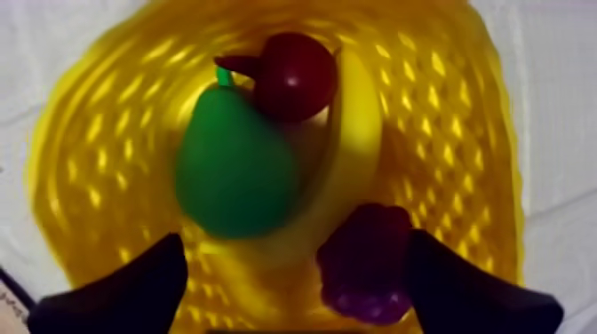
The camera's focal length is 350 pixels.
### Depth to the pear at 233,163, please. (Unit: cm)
15.7 cm

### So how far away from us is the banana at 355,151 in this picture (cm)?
18.2 cm

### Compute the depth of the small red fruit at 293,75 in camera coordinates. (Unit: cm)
15.6 cm

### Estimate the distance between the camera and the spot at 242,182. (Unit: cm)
15.8 cm

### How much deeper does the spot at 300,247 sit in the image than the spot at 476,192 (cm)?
4.1 cm

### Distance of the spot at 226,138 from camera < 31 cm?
yes

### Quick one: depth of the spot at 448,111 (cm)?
14.7 cm

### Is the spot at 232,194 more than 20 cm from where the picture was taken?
no

